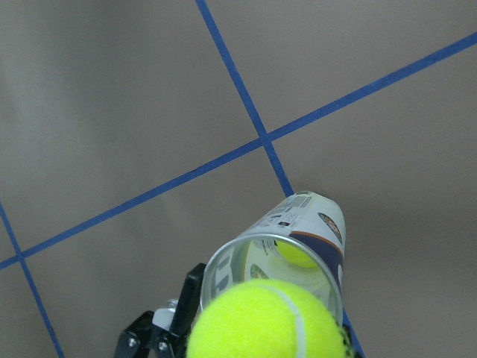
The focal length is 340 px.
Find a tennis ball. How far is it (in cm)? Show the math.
Pixel: (262, 318)
Opposite edges: (198, 318), (333, 318)
Span in pixels = 333 - 198 = 135 px
Actual span: about 5.1 cm
Depth = focal length * actual span / span in pixels = 340 * 5.1 / 135 = 12.8 cm
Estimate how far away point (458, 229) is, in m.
0.342
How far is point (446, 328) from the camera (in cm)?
35.2
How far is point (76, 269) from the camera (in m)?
0.478
